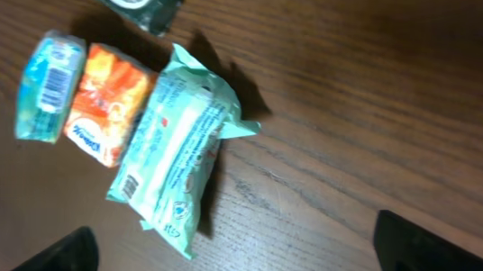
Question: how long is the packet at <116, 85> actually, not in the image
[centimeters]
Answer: 7.4 cm.

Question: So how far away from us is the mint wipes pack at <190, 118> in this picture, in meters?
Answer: Roughly 0.174 m from the viewpoint.

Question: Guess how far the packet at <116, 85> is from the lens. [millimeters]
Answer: That's 194 mm.

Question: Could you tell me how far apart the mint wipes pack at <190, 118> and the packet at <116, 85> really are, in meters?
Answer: Roughly 0.060 m in a straight line.

